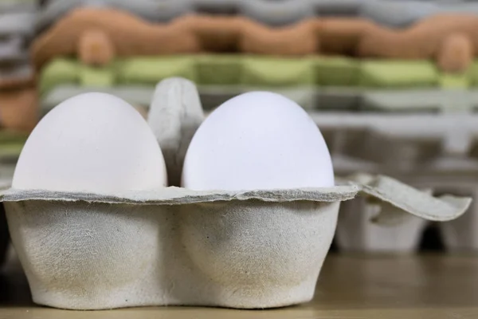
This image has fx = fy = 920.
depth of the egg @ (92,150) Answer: Roughly 0.26 m.
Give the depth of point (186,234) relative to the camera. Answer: Roughly 0.27 m.
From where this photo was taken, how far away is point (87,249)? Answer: Roughly 0.26 m.
